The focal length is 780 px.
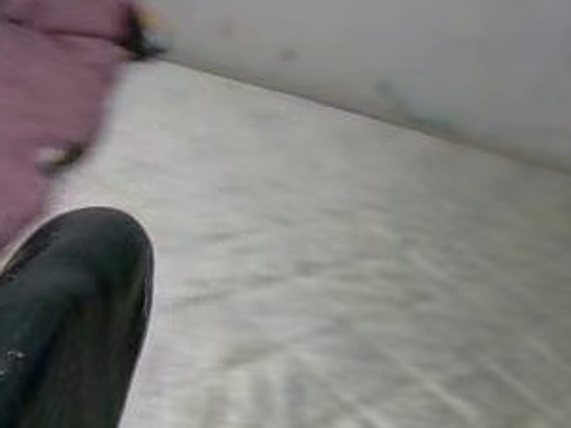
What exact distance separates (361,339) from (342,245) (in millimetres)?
189

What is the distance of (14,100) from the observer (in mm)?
1031

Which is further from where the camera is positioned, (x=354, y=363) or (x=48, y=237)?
(x=354, y=363)

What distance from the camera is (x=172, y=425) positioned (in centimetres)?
65.6

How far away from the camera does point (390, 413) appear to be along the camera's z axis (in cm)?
72.7

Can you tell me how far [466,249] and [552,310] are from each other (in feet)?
0.488

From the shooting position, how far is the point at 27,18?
1.273m

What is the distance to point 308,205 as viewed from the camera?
1.057 meters

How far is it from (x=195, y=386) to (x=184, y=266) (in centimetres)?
19.0

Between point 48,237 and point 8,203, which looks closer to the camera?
point 48,237

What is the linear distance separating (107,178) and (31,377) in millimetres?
945

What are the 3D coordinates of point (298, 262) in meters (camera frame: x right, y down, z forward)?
(0.018, 0.059, 0.922)

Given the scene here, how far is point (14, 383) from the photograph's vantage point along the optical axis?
66 mm

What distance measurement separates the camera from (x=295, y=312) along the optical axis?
2.734 feet

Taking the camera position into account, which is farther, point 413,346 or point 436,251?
point 436,251

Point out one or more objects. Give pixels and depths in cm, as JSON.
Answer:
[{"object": "mattress", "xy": [377, 407], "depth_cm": 73.1}]

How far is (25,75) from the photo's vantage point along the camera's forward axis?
110.1 cm

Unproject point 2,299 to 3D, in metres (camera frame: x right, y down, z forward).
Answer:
(-0.026, 0.008, 0.075)
